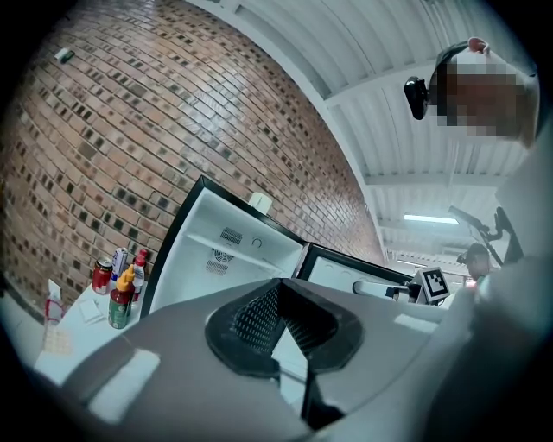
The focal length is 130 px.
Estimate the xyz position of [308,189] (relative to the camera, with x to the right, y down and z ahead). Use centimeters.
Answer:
(24.1, -22.7, 101.0)

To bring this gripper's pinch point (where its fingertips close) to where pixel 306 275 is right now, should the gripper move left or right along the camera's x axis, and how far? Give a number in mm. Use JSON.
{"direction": "right", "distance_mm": 87}

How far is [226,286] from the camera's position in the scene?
1.692ft

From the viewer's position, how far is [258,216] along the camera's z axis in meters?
0.36

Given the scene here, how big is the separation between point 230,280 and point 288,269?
270mm

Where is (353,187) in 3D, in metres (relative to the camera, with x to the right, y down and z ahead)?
(1.030, -0.409, 1.598)

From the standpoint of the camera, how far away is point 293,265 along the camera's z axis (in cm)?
45.3

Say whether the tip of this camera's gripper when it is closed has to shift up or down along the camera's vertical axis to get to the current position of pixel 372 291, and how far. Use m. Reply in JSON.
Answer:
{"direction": "down", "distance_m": 0.083}

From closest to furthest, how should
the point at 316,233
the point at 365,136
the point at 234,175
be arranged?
the point at 234,175
the point at 316,233
the point at 365,136

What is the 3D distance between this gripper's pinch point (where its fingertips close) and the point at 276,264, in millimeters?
432

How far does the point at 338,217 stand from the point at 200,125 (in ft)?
4.69

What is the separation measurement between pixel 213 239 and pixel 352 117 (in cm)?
197.7

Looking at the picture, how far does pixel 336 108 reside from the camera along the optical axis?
1252mm

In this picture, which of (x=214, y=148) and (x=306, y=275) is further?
(x=214, y=148)

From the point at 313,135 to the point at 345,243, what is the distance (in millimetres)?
1319

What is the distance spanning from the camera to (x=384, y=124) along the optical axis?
1117 millimetres

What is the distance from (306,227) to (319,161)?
1.951ft

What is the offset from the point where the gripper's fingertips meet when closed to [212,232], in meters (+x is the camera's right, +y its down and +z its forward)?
(-0.260, 0.004, 0.366)

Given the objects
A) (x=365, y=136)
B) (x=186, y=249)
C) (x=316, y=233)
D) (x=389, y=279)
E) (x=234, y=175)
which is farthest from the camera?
(x=365, y=136)

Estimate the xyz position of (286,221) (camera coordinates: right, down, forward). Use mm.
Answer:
(60, 24, 895)

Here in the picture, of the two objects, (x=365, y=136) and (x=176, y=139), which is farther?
(x=365, y=136)

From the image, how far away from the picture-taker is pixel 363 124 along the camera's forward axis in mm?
1285

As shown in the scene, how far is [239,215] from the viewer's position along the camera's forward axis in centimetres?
33.5

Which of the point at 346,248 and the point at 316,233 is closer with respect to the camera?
the point at 316,233

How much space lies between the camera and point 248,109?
63.8cm

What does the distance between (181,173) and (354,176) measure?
6.250 ft

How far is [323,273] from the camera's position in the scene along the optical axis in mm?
402
